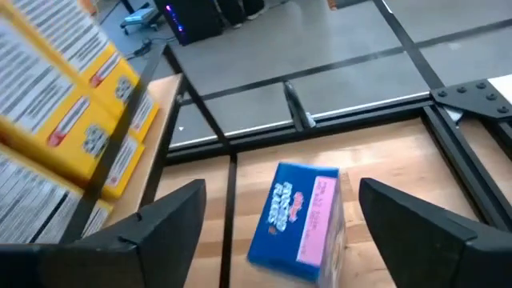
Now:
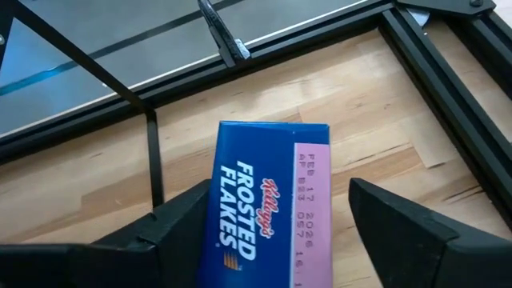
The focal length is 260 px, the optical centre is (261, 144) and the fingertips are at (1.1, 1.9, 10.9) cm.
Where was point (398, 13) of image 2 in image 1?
[436, 109]
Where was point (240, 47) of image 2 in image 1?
[309, 118]
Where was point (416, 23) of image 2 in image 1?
[450, 118]
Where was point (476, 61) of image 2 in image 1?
[504, 154]
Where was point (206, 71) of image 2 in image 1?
[281, 132]
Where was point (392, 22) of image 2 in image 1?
[430, 115]
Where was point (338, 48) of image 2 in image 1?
[386, 129]
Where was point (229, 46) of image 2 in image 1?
[301, 116]
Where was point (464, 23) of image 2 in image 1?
[493, 123]
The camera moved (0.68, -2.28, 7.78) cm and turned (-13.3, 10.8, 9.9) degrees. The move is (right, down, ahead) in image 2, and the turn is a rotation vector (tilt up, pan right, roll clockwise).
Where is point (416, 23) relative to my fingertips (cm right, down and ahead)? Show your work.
Match in image 1: (450, 118)
Lens distortion: small
Corrected for the turn = (450, 118) rotated by (13.3, -10.8, -9.9) degrees = (381, 34)
Disparity in x = 381 - 416 = -35 px
Pixels from centre = 381 - 261 = 120 px
Depth = (focal length * move right - pixels from centre * move ahead) / disparity = (260 * 0.68 - 120 * 7.78) / (-35) = (176.8 - 933.6) / (-35) = -756.8 / (-35) = 21.6 cm
Right of the camera: about 13.1 cm
Down from the camera: about -10.1 cm
From the fingertips = (right, down, depth) - fingertips = (13.1, -10.1, 21.6) - (1.1, 1.9, 10.9) = (12.0, -12.0, 10.7) cm
Would the fingertips close on that exact spot? no
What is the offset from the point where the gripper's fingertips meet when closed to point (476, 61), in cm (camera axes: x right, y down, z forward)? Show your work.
Match in image 1: (504, 154)
Lens distortion: small
Corrected for the turn = (504, 154) rotated by (13.3, -10.8, -9.9) degrees = (425, 62)
Disparity in x = 425 - 476 = -51 px
Pixels from centre = 425 - 261 = 164 px
Depth = (focal length * move right - pixels from centre * move ahead) / disparity = (260 * 0.68 - 164 * 7.78) / (-51) = (176.8 - 1275.92) / (-51) = -1099.12 / (-51) = 21.6 cm
Right of the camera: about 18.1 cm
Down from the camera: about -7.0 cm
From the fingertips = (right, down, depth) - fingertips = (18.1, -7.0, 21.6) - (1.1, 1.9, 10.9) = (17.0, -8.9, 10.7) cm
Would the fingertips close on that exact spot? no
